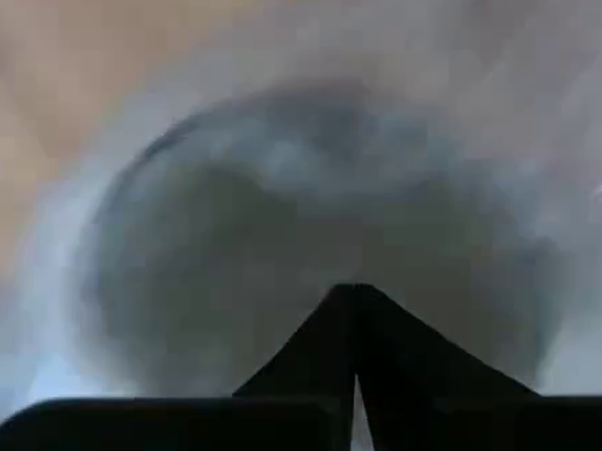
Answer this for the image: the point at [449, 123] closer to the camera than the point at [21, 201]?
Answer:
Yes
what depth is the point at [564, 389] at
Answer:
19.7 centimeters
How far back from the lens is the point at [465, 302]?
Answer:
18.7 centimeters
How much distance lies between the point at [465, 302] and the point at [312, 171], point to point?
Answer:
8.7 centimeters
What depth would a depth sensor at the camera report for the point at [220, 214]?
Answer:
18.6 centimeters
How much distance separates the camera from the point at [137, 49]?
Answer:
16.8 centimeters
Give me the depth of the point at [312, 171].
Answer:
17.5 centimeters
